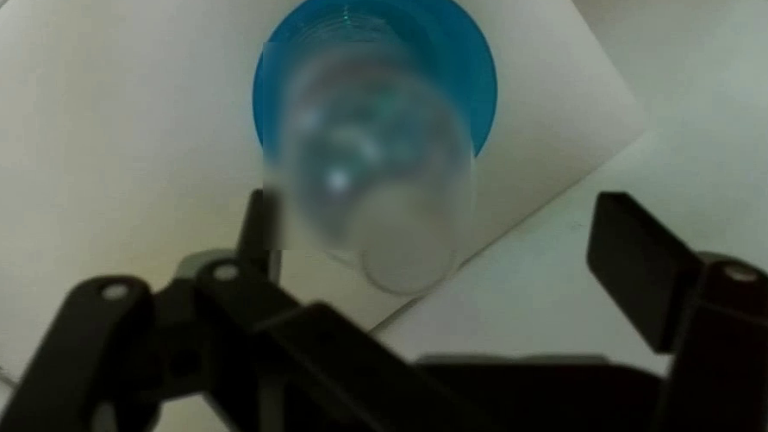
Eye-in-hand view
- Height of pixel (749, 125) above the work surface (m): 0.024
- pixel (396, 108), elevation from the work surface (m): 0.155
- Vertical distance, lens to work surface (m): 0.338
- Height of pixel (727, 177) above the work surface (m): 0.045
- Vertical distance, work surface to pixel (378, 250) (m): 0.193
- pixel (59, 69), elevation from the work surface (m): 0.000
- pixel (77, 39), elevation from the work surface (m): 0.000
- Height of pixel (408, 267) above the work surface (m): 0.194
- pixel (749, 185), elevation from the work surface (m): 0.057
